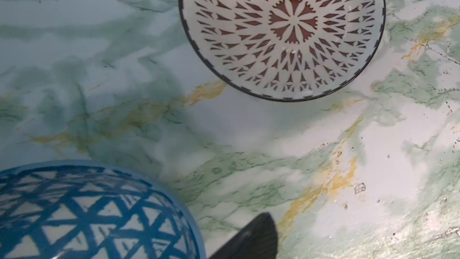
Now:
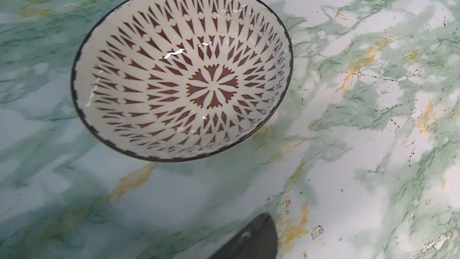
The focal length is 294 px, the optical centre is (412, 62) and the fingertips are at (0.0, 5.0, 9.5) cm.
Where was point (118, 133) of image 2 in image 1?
[213, 53]
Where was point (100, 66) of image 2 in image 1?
out of view
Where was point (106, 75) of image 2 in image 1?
out of view
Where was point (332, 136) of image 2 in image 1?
[390, 102]
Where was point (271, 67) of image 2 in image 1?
[354, 20]
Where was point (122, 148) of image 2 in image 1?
[217, 71]
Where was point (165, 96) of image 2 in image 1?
[249, 18]
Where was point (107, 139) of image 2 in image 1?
[206, 58]
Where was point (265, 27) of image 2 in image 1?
out of view
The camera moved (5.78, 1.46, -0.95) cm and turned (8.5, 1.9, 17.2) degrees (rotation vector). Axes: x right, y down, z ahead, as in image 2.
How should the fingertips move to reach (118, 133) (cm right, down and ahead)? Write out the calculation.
Same point in image 1: (213, 53)
Lens distortion: small
With the camera's turn undone = (213, 53) rotated by (-8.5, -1.9, -17.2) degrees = (207, 160)
Shift in x = 207 - 118 = 89 px
Pixels from centre = 207 - 412 = -205 px
Depth = (focal length * move right - pixels from centre * move ahead) / shift = (294 * 5.78 - (-205) * (-0.95)) / 89 = (1699.32 - 194.75) / 89 = 1504.57 / 89 = 16.9 cm
Right of the camera ≈ -17.0 cm
Down from the camera ≈ 3.9 cm
Offset = (right, down, depth) - fingertips = (-17.0, 3.9, 16.9) - (0.0, 5.0, 9.5) = (-17.0, -1.1, 7.4) cm
Would closing now pinch that exact spot? no
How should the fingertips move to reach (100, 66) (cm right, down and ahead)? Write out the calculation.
Same point in image 1: out of view, so can't triangulate
Estimated depth ≈ 17.8 cm
Right of the camera = (x - centre x) * depth / focal length = (100 - 412) * 17.8 / 294 = -18.9 cm
Down from the camera = (y - centre y) * depth / focal length = (66 - 62) * 17.8 / 294 = 0.2 cm
Offset = (right, down, depth) - fingertips = (-18.9, 0.2, 17.8) - (0.0, 5.0, 9.5) = (-18.9, -4.8, 8.3) cm
Would closing now pinch that exact spot? no
